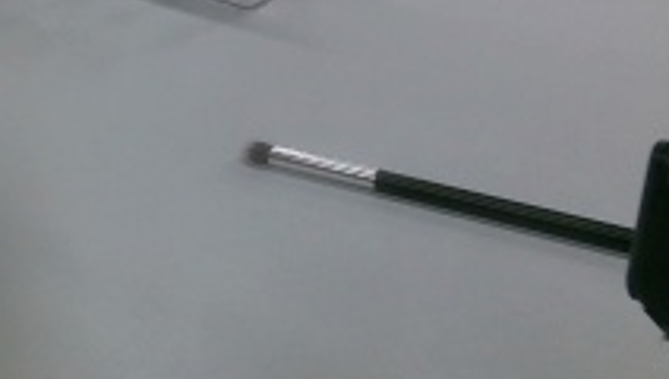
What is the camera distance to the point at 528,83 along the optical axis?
303 mm

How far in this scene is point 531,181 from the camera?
256 mm

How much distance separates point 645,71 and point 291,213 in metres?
0.17

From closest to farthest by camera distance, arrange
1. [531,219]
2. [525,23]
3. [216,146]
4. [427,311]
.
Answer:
1. [427,311]
2. [531,219]
3. [216,146]
4. [525,23]

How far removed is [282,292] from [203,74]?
13.2cm

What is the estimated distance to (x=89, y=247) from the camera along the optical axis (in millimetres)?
226

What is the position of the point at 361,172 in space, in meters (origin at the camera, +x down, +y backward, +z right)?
(-0.007, -0.253, 0.009)

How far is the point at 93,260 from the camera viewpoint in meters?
0.22

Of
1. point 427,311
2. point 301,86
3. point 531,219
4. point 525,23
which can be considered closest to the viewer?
point 427,311

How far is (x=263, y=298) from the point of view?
213 mm

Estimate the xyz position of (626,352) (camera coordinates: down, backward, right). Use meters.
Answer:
(0.043, -0.204, 0.078)

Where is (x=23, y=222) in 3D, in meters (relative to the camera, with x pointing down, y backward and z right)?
(0.012, -0.234, -0.111)

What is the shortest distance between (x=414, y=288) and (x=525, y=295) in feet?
0.10

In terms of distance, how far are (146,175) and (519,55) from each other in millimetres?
176

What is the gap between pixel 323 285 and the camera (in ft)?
0.72

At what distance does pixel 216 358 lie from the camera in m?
0.20

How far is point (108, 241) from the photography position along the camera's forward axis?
229 millimetres

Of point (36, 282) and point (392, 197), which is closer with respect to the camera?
point (36, 282)

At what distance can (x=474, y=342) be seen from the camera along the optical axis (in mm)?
205

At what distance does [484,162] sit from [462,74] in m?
0.06

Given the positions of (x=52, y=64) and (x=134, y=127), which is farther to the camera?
(x=52, y=64)

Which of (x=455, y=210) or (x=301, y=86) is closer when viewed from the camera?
(x=455, y=210)

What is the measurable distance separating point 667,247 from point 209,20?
0.965 feet
